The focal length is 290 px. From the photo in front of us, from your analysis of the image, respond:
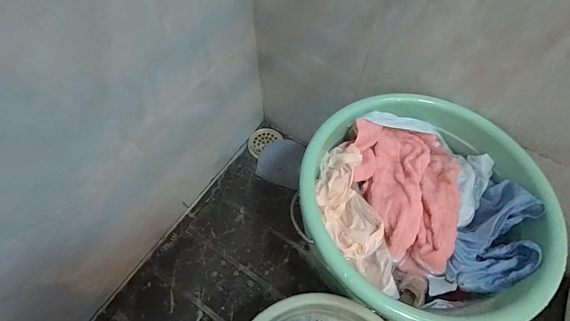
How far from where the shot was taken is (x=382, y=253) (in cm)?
37.5

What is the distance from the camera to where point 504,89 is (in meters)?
0.393

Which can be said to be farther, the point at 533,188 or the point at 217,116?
the point at 217,116

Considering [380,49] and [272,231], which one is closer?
[380,49]

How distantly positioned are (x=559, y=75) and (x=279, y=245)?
0.530m

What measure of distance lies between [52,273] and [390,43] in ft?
2.009

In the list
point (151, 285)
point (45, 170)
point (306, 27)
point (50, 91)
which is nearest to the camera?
point (50, 91)

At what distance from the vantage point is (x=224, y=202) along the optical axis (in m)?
0.684

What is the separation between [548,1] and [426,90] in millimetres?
171

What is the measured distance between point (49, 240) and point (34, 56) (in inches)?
9.81

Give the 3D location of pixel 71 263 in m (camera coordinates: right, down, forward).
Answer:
(-0.336, 0.162, 0.458)

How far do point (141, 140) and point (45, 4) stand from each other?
21.6 cm

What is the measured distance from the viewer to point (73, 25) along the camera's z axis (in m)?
0.313

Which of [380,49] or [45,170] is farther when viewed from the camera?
[380,49]

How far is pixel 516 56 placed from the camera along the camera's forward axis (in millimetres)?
358

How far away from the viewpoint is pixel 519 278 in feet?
1.116

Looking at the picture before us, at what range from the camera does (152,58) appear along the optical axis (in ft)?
1.358

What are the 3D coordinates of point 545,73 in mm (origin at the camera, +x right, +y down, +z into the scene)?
(317, -106, 354)

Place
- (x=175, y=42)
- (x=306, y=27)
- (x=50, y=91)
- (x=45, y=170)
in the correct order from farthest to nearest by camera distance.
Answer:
(x=306, y=27) → (x=175, y=42) → (x=45, y=170) → (x=50, y=91)

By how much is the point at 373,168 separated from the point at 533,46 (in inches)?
9.18

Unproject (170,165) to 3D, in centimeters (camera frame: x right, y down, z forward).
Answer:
(-21.5, 1.0, 54.6)

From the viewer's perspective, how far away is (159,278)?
58.8 cm

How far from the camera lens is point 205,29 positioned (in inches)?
18.74
